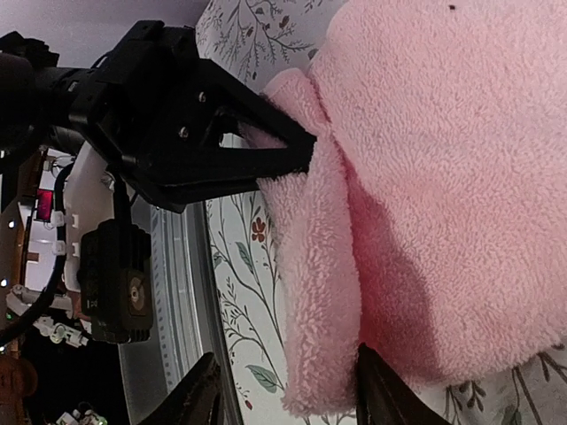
Operator: depth of the surface at (353, 401)
a. 1.9 inches b. 10.6 inches c. 6.0 inches d. 3.4 inches
Robot: d.
Operator: For the surface at (271, 171) and the surface at (207, 216), which is farther from the camera?
a. the surface at (207, 216) b. the surface at (271, 171)
Robot: a.
Operator: need distance the surface at (469, 33) to the surface at (271, 171)
a. 0.8 inches b. 1.4 inches c. 4.0 inches d. 2.3 inches
Robot: c.
Operator: Say the depth of the surface at (465, 319).
a. 4.7 inches b. 3.2 inches c. 2.2 inches
Robot: b.
Operator: What depth would a depth sensor at the camera report for the surface at (469, 33)?
a. 1.6 inches b. 3.4 inches
Robot: b.
